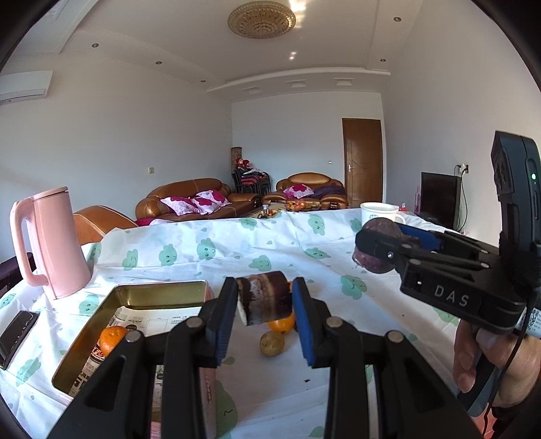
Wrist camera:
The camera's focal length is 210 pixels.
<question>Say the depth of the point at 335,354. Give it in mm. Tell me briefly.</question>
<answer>The estimated depth of the point at 335,354 from the camera is 63 mm.</answer>
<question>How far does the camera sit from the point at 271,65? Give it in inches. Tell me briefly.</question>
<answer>In camera coordinates, the point at 271,65 has a depth of 110.4 in.</answer>
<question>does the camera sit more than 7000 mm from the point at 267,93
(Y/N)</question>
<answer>N</answer>
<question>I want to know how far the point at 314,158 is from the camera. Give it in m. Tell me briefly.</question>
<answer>Measured from the camera, the point at 314,158 is 4.191 m away.</answer>
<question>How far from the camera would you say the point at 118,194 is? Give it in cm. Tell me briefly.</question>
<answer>The camera sees the point at 118,194 at a depth of 212.8 cm.</answer>
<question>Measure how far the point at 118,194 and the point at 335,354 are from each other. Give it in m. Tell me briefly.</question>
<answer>The distance from the point at 118,194 to the point at 335,354 is 2.841 m.</answer>
